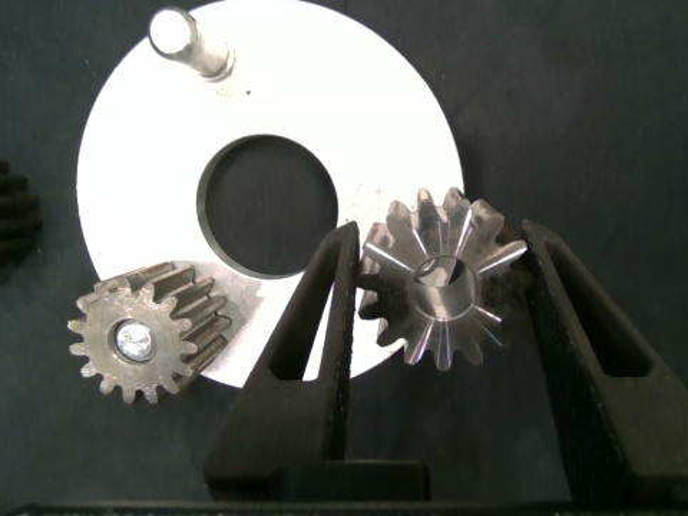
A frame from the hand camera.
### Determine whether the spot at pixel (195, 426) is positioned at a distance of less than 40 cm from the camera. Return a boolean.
True

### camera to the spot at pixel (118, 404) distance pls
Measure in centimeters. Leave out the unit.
19.8

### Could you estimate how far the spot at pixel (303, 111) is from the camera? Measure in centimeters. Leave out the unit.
15.8

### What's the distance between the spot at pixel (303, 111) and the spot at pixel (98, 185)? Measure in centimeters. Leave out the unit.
7.8

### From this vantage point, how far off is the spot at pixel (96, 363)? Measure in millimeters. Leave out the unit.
154

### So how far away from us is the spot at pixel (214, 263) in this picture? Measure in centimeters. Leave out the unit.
17.3

